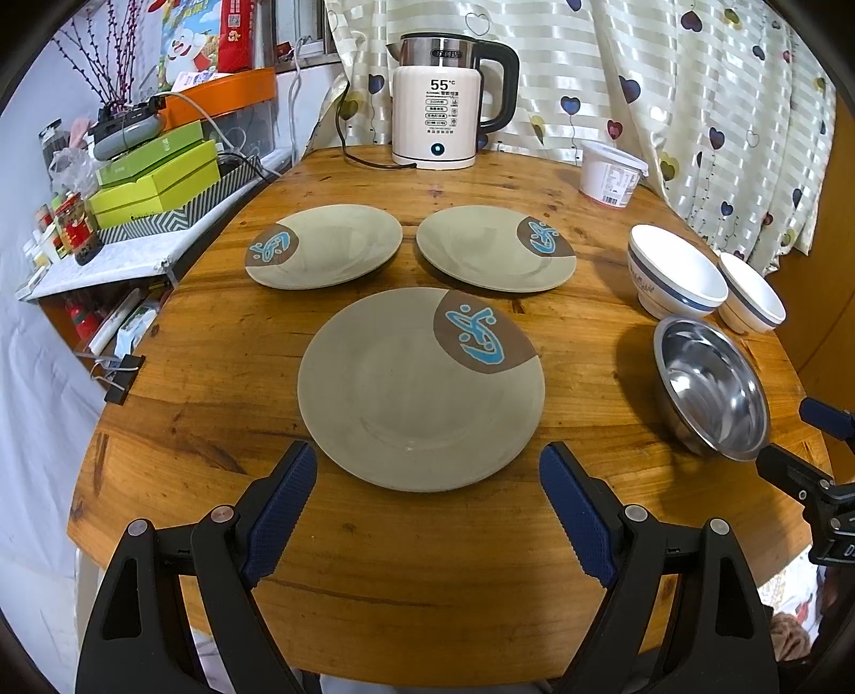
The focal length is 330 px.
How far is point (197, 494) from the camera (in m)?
0.151
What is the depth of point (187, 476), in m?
0.156
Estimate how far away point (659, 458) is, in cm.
17.2
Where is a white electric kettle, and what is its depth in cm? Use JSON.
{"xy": [437, 83], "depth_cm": 35.4}
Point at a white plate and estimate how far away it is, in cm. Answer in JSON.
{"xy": [420, 386], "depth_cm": 20.2}
